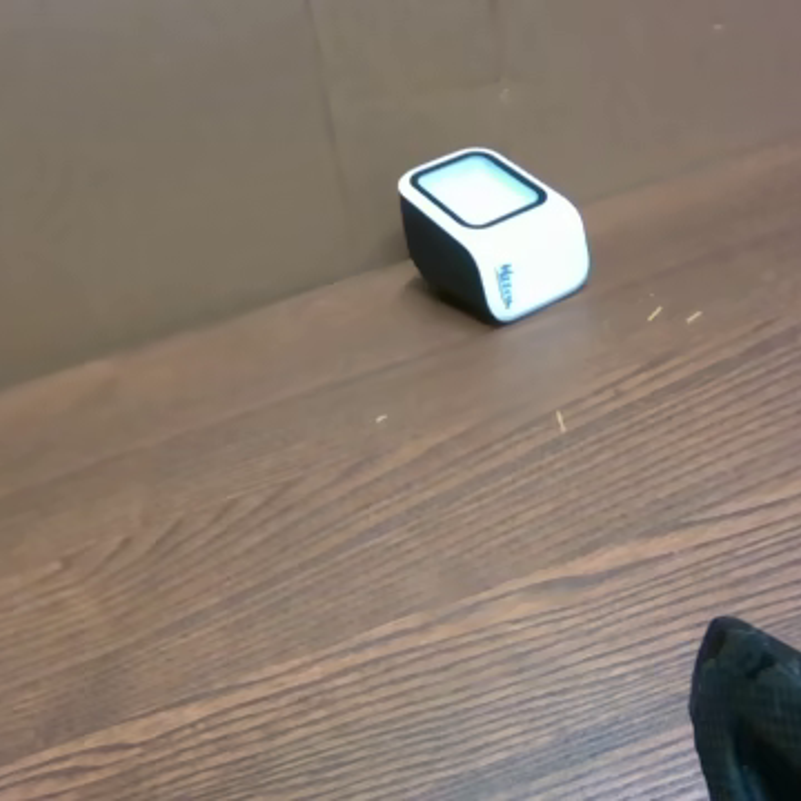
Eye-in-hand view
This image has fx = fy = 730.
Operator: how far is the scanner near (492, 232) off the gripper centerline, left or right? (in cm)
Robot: right 12.8 cm
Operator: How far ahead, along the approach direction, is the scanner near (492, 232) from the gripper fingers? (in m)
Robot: around 0.414 m
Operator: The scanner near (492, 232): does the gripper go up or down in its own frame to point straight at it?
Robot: down
